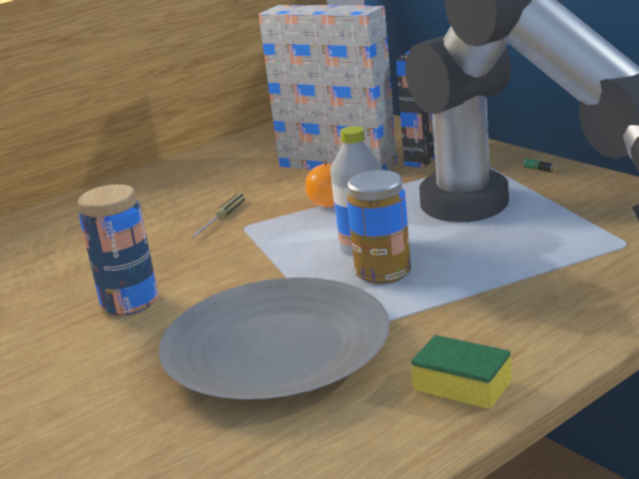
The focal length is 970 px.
Looking at the jar @ [378, 227] and pixel [234, 176], the camera sits closer to the jar @ [378, 227].
The screwdriver @ [226, 210] lies at roughly five feet from the camera.
Pixel [68, 301] has a depth from the camera of four feet.
Comparing how far pixel [547, 62] and the battery @ [539, 166] are from the camera, the farther is the battery @ [539, 166].
The distance from the camera to pixel [374, 77] is five feet.
From the lens, pixel [456, 142] is about four feet away.
